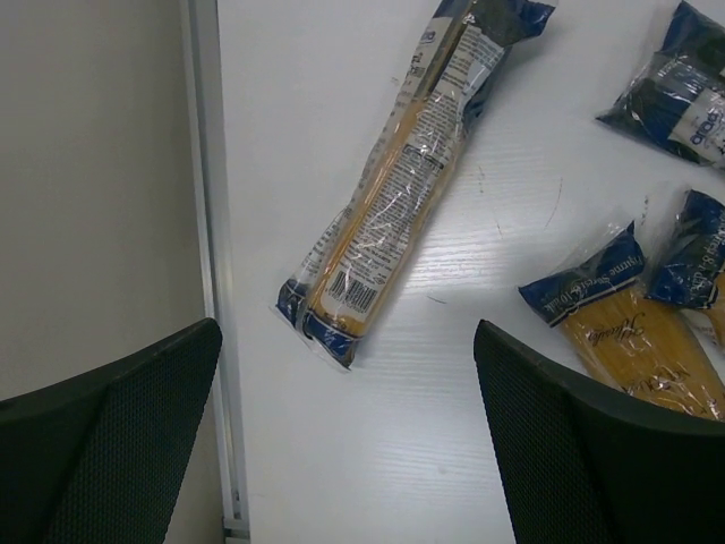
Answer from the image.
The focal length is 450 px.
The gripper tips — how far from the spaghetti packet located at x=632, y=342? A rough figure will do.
Approximately 20 cm.
